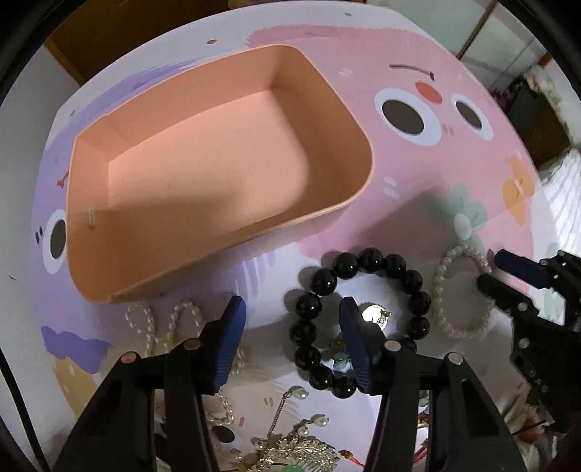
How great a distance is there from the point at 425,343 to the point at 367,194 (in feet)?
0.362

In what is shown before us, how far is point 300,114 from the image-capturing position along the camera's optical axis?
0.456ft

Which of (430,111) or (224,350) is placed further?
(430,111)

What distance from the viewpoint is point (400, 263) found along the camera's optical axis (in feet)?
0.392

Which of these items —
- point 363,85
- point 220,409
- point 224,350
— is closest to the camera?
point 224,350

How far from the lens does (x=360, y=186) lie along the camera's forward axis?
0.097 metres

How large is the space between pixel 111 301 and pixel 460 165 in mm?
264

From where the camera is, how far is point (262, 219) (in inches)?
5.19

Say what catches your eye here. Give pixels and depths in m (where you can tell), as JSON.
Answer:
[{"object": "gold hair comb", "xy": [301, 453]}, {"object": "pearl strand", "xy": [145, 320]}, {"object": "empty peach box", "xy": [203, 174], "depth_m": 0.136}, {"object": "white pearl bracelet", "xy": [439, 283]}, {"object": "black bead bracelet", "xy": [320, 283]}, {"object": "gold brooch", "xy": [376, 314], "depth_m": 0.123}]

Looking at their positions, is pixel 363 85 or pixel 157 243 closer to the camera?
pixel 157 243

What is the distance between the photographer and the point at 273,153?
0.455 feet

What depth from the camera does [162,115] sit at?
0.127 metres

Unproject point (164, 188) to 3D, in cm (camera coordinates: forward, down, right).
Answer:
(13.5, -4.1, -8.7)

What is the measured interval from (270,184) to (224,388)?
13.3cm

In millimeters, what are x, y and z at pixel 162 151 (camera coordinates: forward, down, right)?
(139, -72, -96)

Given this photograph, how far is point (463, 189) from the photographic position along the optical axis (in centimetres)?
14.0

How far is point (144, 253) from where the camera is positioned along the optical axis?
0.127 meters

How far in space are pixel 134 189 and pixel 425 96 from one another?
277 mm
